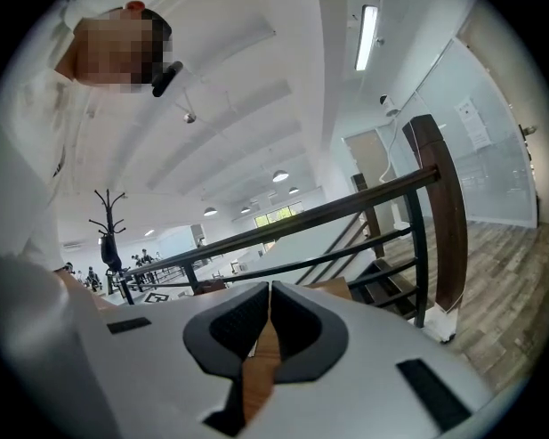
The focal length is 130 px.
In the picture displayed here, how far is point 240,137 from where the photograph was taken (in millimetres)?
3531

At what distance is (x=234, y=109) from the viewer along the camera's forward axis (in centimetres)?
251.4

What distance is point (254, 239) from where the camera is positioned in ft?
2.226

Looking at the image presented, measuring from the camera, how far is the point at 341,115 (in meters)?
2.490

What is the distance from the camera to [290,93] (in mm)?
2460

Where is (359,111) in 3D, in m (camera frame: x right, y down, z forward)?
(2.049, -2.554, 2.341)

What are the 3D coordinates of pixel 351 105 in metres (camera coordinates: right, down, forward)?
(1.845, -2.716, 2.352)

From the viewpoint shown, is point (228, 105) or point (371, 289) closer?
point (371, 289)

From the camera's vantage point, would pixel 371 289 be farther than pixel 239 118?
No

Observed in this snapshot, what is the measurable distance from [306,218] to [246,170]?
17.224 feet

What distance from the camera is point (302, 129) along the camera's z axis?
3675mm

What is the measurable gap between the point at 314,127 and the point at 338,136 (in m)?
0.850

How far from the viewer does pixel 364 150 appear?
8.304 feet

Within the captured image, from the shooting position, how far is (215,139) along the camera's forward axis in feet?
10.576

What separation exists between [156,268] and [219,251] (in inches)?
36.17

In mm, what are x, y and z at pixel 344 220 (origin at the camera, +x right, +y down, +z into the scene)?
(1079, 17, 1923)

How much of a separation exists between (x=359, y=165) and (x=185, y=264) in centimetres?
347.9

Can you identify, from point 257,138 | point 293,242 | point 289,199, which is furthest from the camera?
point 289,199

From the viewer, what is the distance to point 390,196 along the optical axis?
48.7 cm

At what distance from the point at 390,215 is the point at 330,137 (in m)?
2.065

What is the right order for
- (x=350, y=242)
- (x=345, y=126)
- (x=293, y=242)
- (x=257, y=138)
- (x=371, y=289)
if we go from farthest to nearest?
(x=257, y=138)
(x=345, y=126)
(x=293, y=242)
(x=350, y=242)
(x=371, y=289)

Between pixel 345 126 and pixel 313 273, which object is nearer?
pixel 313 273

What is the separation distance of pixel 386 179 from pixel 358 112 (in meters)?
1.724
